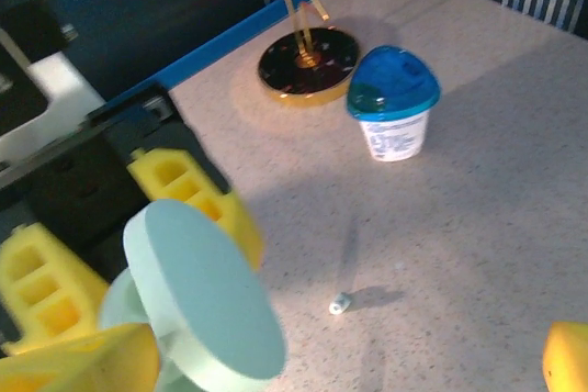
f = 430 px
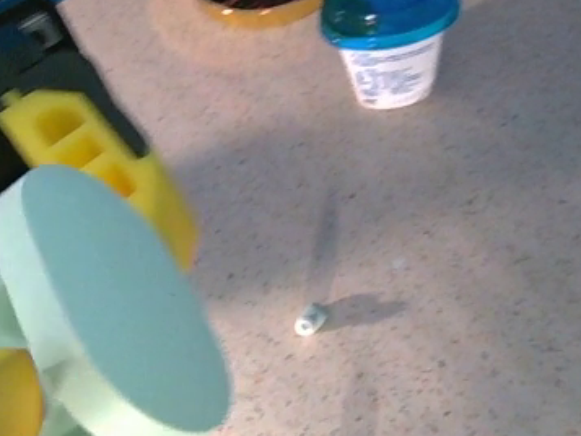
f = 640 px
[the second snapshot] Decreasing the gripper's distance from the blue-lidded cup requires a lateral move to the right.
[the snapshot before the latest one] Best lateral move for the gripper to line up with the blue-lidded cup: right.
